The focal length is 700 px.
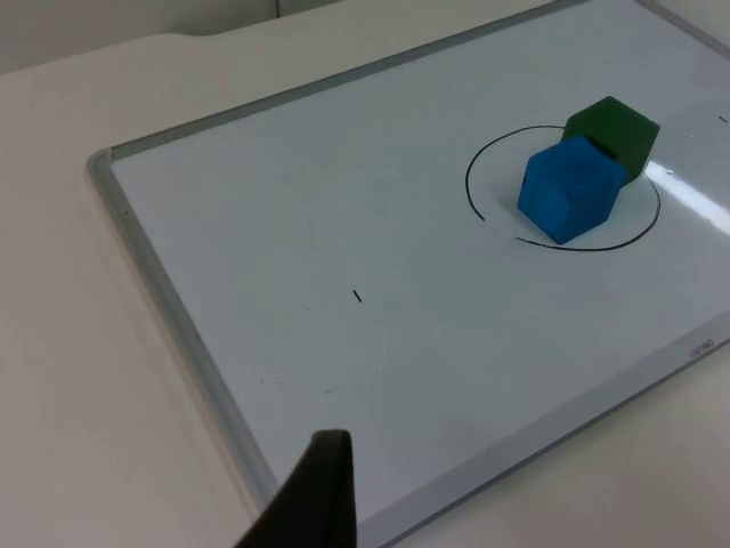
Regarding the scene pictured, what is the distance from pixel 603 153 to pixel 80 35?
499 millimetres

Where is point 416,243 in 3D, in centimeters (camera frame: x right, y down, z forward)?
(3.5, -3.1, 51.4)

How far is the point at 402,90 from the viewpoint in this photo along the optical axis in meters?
0.638

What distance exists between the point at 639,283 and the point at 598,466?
14.8cm

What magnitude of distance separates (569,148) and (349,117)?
0.660ft

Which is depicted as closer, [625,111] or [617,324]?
[617,324]

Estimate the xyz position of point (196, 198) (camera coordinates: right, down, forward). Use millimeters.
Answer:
(-135, -69, 545)

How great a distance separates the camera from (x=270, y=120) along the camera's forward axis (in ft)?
1.995

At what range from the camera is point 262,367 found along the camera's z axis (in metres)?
0.444

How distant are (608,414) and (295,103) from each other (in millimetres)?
376

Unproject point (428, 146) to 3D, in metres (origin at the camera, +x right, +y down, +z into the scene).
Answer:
(0.049, -0.117, 0.587)

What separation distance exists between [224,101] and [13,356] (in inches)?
11.56

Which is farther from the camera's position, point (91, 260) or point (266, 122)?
point (266, 122)

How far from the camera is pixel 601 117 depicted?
0.524 meters

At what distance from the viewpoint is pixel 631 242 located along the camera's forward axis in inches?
20.33

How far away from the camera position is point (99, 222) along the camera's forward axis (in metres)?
0.529

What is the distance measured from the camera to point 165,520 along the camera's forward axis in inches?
15.01

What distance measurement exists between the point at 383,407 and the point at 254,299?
121 millimetres

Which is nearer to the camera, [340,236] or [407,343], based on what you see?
[407,343]

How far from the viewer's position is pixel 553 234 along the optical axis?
0.509m

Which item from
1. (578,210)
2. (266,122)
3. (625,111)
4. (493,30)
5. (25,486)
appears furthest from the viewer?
(493,30)

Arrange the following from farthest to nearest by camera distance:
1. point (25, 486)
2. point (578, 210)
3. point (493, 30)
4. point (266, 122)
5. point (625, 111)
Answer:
1. point (493, 30)
2. point (266, 122)
3. point (625, 111)
4. point (578, 210)
5. point (25, 486)

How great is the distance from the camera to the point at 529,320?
18.49 inches
